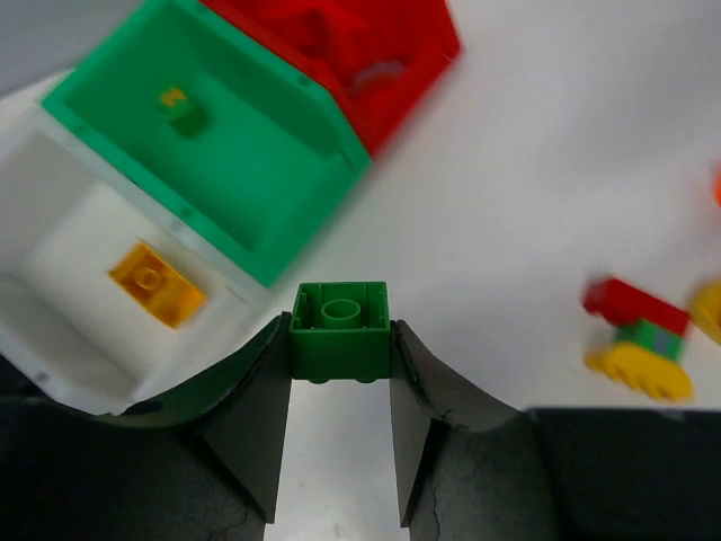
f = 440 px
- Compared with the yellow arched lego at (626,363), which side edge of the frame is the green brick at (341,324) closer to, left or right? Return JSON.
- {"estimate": "left"}
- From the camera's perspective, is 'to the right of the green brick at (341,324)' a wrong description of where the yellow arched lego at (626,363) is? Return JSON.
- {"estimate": "no"}
